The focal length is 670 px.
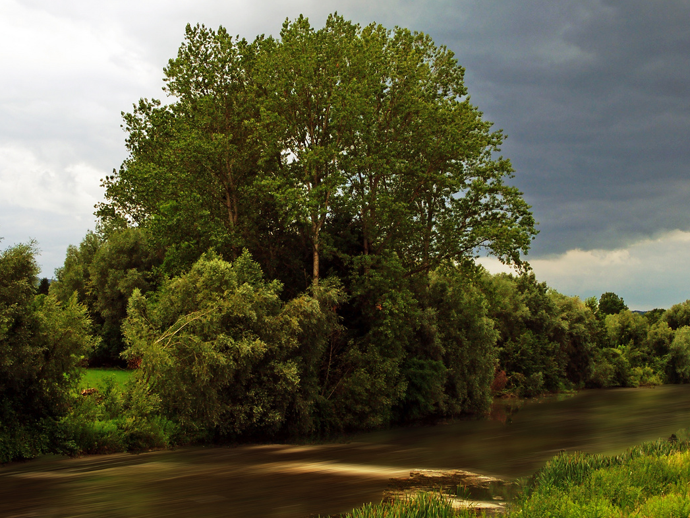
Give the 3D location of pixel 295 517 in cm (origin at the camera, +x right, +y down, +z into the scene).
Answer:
(-136, 706, 1877)

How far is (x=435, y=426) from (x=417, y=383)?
3.44 meters

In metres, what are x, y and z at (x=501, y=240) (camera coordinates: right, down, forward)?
(9.76, -1.18, 41.84)

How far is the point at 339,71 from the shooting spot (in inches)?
1696

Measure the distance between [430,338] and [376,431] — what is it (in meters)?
9.52

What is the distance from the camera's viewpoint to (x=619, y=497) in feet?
50.1

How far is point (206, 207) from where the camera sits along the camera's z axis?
1735 inches

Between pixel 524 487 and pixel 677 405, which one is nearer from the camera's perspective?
pixel 524 487

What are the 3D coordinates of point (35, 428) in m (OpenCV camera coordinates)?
(-13.67, 7.46, 29.99)

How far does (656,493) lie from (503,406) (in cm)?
5002

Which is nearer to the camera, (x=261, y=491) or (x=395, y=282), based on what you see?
(x=261, y=491)

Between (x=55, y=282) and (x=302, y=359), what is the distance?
4291cm

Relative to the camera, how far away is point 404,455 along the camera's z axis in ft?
106

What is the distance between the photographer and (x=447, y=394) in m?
52.3

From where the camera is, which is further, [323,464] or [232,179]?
[232,179]

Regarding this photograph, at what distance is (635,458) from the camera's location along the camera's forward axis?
20.5m

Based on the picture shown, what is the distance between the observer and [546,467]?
20498 mm

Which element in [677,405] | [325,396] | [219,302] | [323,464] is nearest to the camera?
[323,464]

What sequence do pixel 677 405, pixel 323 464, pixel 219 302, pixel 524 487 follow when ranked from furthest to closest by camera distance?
pixel 677 405
pixel 219 302
pixel 323 464
pixel 524 487

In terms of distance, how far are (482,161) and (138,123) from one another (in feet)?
83.3

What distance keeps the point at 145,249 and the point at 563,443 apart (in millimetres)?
42811

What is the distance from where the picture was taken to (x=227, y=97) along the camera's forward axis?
44.8m

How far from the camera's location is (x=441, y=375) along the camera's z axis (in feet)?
165
